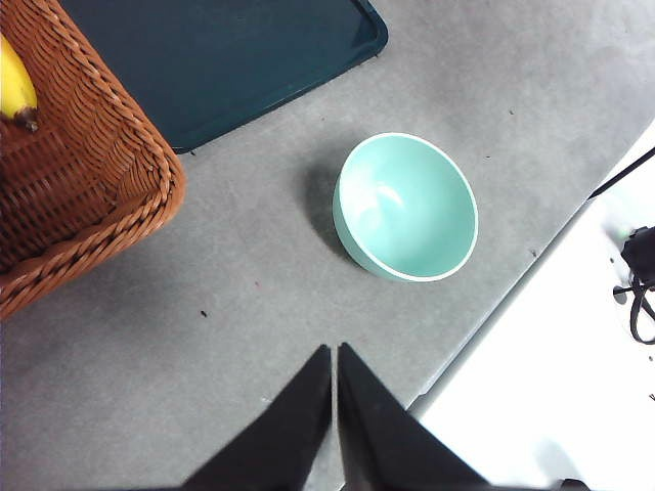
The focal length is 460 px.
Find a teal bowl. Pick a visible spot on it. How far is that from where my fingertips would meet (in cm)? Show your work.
Where the fingertips would meet: at (338, 357), depth: about 12.3 cm
Teal bowl: at (406, 208), depth: about 40.8 cm
Ahead = object depth - fingertip depth = 40.8 - 12.3 = 28.5 cm
Right of the fingertips: about 6.2 cm
Down from the fingertips: about -6.3 cm
Total distance = sqrt(ahead^2 + right^2 + down^2) = sqrt(28.5^2 + 6.2^2 + (-6.3)^2) = 29.8 cm
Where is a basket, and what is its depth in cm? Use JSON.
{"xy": [83, 174], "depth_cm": 31.0}
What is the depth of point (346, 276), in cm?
37.4
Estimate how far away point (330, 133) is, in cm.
41.0
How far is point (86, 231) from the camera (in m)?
0.295
